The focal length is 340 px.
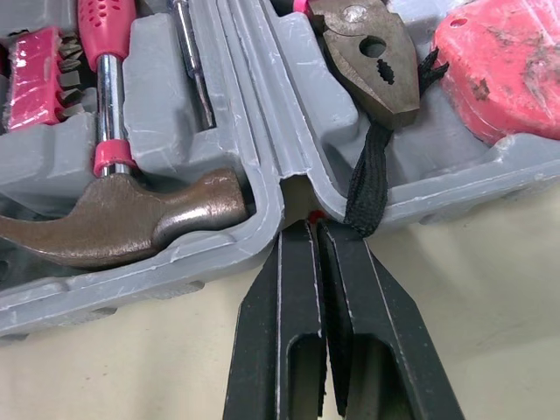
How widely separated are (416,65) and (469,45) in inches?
0.62

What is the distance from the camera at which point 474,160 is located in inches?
4.07

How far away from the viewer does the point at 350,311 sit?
0.201 ft

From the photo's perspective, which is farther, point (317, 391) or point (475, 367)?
point (475, 367)

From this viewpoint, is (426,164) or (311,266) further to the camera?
(426,164)

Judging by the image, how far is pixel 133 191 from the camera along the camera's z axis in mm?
97

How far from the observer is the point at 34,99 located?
0.371ft

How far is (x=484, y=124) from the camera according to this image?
0.098 metres

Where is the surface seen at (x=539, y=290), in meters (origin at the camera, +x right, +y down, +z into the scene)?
(0.070, 0.021, 0.092)

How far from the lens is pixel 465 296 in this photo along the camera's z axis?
0.305 feet

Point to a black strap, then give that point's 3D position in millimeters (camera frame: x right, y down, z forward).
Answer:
(367, 174), at (23, -10, 90)

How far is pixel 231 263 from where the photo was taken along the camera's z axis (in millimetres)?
84

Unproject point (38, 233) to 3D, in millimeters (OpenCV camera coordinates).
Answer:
(-65, 5, 91)

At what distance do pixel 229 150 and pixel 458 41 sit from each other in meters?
0.077

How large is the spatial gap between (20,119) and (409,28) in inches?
5.21

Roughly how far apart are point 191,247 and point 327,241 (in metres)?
0.034

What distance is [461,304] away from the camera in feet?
0.302

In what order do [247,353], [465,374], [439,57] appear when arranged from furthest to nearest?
[439,57], [465,374], [247,353]
